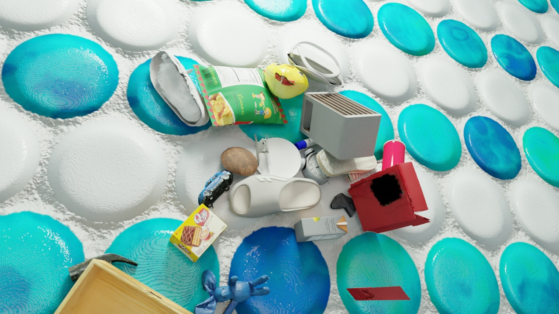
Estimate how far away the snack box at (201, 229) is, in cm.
94.7
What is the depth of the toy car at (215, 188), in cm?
101.4
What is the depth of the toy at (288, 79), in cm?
119.2
